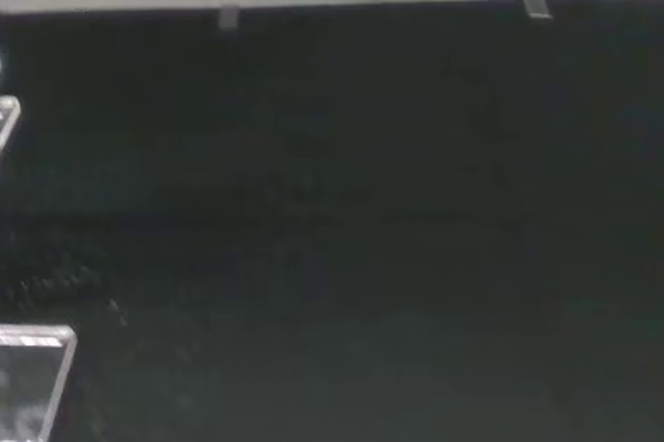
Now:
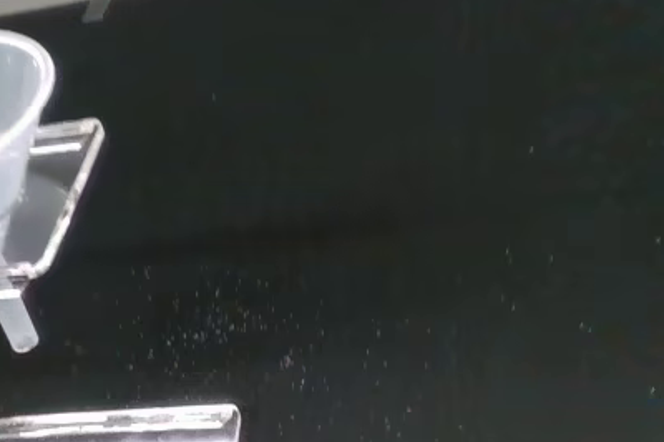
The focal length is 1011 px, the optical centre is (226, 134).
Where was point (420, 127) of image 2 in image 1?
[235, 154]
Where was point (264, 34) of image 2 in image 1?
[125, 66]
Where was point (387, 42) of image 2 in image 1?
[221, 88]
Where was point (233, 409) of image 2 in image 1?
[70, 332]
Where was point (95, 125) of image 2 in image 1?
[13, 103]
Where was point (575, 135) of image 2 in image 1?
[343, 175]
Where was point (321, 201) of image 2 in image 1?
[153, 198]
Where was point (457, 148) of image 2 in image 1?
[259, 173]
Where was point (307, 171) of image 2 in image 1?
[146, 175]
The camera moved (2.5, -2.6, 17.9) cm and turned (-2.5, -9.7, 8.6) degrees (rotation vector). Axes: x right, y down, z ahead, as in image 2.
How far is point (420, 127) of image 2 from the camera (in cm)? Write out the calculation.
Same point in image 1: (235, 154)
Lens distortion: small
With the camera's turn undone = (235, 154) rotated by (2.5, 9.7, -8.6) degrees = (407, 95)
Shift in y = 95 - 127 = -32 px
Pixels from centre = 95 - 134 = -39 px
Depth = (focal length * move down - pixels from centre * move ahead) / shift = (1011 * (-2.6) - (-39) * 17.9) / (-32) = (-2628.6 - (-698.1)) / (-32) = -1930.5 / (-32) = 60.3 cm
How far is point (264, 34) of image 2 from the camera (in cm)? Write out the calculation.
Same point in image 1: (125, 66)
Lens distortion: small
With the camera's turn undone = (125, 66) rotated by (2.5, 9.7, -8.6) degrees = (284, 25)
Shift in x = 284 - 264 = 20 px
Pixels from centre = 284 - 226 = 58 px
Depth = (focal length * move right - pixels from centre * move ahead) / shift = (1011 * 2.5 - 58 * 17.9) / 20 = (2527.5 - 1038.2) / 20 = 1489.3 / 20 = 74.5 cm
